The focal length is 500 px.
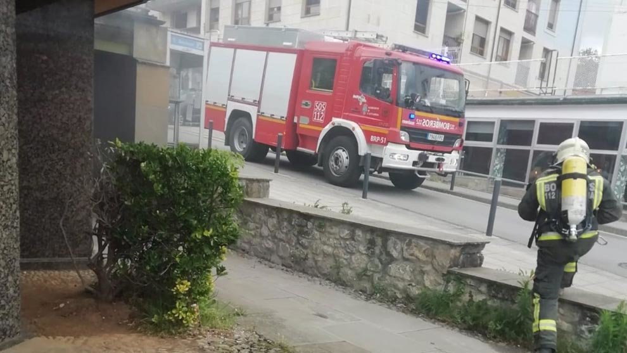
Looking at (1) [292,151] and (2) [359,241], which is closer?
(2) [359,241]

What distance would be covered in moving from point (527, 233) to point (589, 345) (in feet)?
21.6

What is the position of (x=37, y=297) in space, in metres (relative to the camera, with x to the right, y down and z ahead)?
(-2.23, 0.98, 4.03)

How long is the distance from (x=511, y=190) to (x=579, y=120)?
121 inches

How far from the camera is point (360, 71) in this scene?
38.3 feet

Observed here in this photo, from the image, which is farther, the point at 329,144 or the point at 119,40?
the point at 329,144

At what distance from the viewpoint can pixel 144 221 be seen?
3643 mm

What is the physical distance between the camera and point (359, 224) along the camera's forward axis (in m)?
5.69

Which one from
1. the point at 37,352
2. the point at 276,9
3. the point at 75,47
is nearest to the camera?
the point at 37,352

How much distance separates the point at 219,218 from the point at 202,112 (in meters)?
10.3

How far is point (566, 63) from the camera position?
16812 mm

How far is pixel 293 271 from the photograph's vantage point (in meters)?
6.42

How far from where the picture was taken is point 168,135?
880cm

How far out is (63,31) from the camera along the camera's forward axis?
457cm

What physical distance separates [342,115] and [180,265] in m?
8.87

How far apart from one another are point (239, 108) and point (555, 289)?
1182cm

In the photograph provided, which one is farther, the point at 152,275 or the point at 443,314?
the point at 443,314

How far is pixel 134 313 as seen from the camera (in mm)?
3840

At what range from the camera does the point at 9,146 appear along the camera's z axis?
300 cm

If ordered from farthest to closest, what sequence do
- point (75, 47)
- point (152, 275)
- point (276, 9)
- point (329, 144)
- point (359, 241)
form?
point (276, 9) > point (329, 144) > point (359, 241) > point (75, 47) > point (152, 275)

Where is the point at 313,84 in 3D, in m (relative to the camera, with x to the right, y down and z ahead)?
(-0.01, -2.35, 12.73)

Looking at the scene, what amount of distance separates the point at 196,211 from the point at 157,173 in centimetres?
39

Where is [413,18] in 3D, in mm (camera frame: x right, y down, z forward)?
(4619, -7333, 23078)
